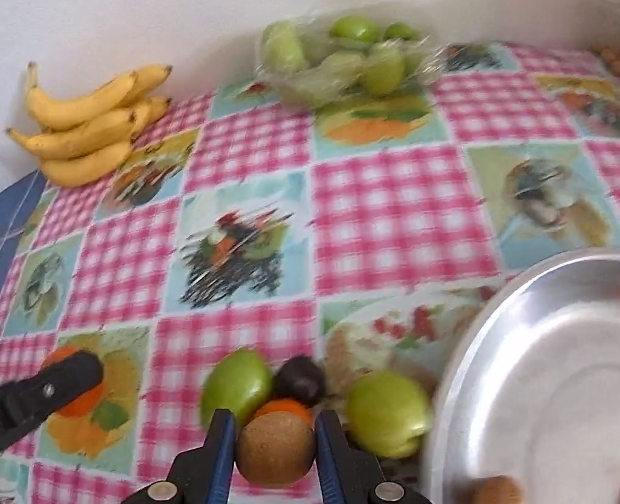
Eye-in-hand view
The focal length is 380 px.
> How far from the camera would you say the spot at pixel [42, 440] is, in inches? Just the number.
9.2
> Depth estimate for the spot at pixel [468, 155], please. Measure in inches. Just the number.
11.1
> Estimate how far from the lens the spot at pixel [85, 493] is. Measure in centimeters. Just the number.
19.9
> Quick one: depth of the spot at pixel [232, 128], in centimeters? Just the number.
39.4
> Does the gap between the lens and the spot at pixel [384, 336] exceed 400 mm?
no
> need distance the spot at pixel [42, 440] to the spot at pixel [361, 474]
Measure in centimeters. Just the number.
30.3
